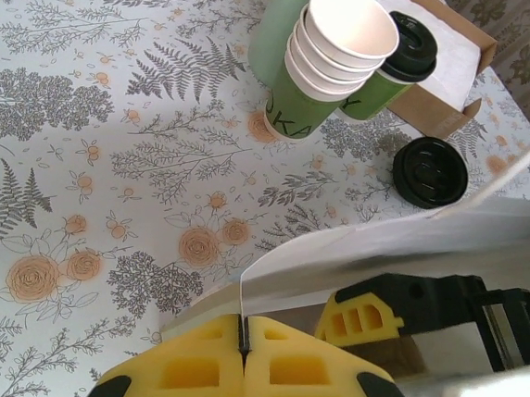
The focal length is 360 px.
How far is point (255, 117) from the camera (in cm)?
44.3
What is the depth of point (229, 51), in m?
0.476
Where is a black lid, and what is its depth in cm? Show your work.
Location: (430, 173)
Opposite edges: (394, 181), (464, 163)
Size in pixels = sqrt((464 - 394)^2 + (181 - 163)^2) = 72 px
Real size ≈ 9.3 cm
Distance from the camera = focal length * real size / size in pixels = 360 * 9.3 / 72 = 46.5 cm
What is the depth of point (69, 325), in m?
0.301
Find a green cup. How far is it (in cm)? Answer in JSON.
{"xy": [413, 62], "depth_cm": 37.6}
